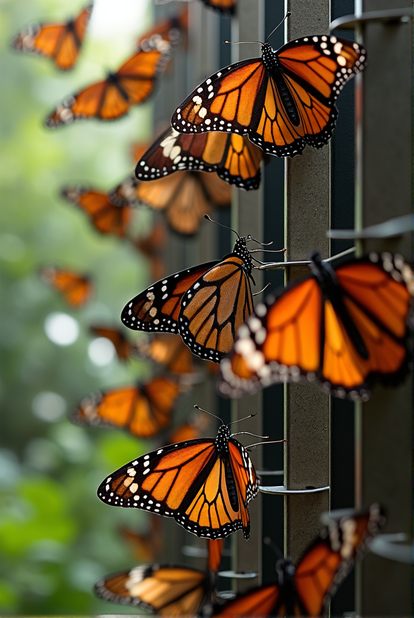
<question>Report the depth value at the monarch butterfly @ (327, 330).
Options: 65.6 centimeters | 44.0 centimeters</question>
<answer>44.0 centimeters</answer>
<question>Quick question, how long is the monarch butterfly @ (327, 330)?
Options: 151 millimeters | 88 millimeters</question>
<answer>88 millimeters</answer>
